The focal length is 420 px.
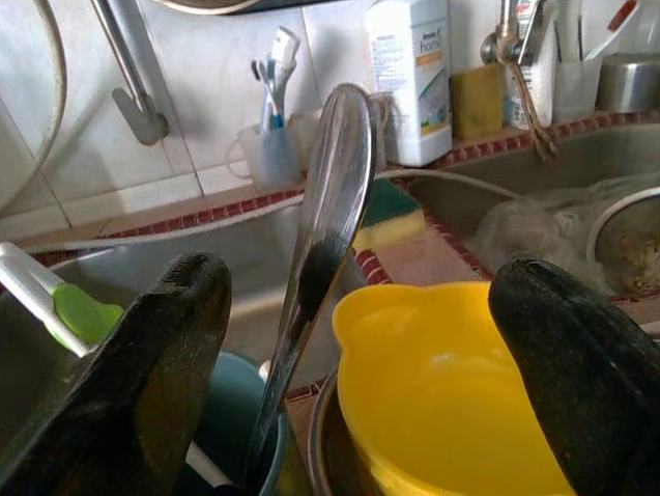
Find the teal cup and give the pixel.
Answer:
(231, 420)

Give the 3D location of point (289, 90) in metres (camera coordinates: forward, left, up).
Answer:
(0.546, 0.053, 0.206)

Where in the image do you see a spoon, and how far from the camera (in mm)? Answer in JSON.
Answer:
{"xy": [321, 239], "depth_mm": 92}

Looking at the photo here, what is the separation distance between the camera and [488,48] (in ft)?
1.837

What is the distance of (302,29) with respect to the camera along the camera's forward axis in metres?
0.518

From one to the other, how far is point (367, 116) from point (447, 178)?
0.472 metres

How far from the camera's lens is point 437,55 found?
48.0 centimetres

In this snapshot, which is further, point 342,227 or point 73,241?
point 73,241

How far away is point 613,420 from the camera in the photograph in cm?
6.2

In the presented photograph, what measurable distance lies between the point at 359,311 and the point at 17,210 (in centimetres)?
54.8

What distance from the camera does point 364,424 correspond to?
155mm

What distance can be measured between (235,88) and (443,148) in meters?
0.277

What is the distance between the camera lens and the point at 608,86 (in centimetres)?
57.2

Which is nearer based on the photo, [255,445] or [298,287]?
[298,287]

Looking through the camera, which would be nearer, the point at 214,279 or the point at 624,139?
the point at 214,279

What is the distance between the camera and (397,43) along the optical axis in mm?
463

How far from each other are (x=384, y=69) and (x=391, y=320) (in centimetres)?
37.5

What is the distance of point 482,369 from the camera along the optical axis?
199mm

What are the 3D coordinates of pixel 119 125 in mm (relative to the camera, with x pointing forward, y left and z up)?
(526, 267, 156)
